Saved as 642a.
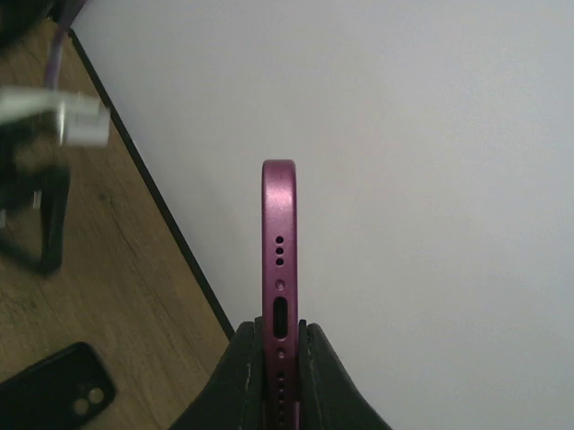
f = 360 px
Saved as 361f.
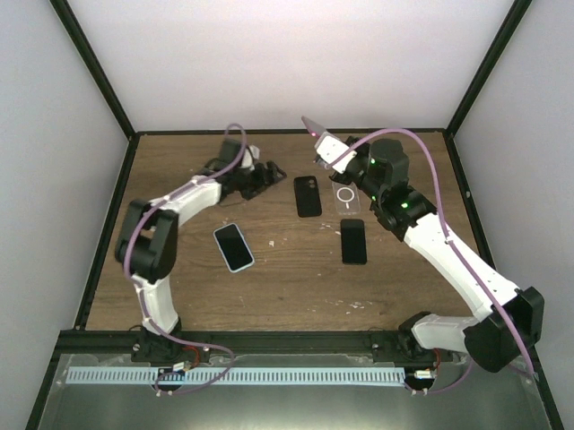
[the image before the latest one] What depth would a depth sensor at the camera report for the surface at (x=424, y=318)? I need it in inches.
Maybe 18.7 inches.
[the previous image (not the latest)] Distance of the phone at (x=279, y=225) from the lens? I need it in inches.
It's about 3.1 inches away.
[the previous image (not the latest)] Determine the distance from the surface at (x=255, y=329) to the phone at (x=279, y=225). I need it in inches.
Around 1.0 inches.
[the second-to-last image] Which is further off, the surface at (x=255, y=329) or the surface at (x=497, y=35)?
The surface at (x=497, y=35), it's more distant.
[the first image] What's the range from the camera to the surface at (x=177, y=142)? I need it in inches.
It's 24.6 inches away.
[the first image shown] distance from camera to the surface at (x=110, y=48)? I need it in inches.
Looks like 26.5 inches.
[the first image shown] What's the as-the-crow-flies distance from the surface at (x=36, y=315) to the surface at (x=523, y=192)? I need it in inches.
Somewhere around 21.8 inches.
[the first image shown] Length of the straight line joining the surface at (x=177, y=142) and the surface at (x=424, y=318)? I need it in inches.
Best guess: 19.0 inches.
